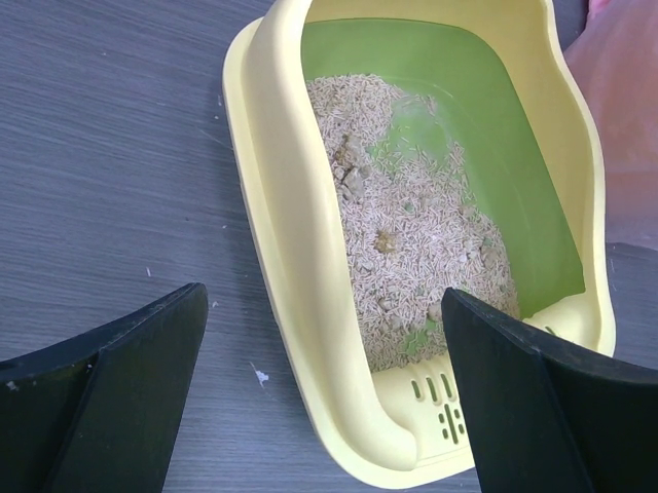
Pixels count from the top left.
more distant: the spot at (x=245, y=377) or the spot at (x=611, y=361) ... spot at (x=245, y=377)
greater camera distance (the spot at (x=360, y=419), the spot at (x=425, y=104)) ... spot at (x=425, y=104)
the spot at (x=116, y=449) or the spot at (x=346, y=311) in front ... spot at (x=116, y=449)
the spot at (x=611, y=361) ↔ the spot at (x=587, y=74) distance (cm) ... 40
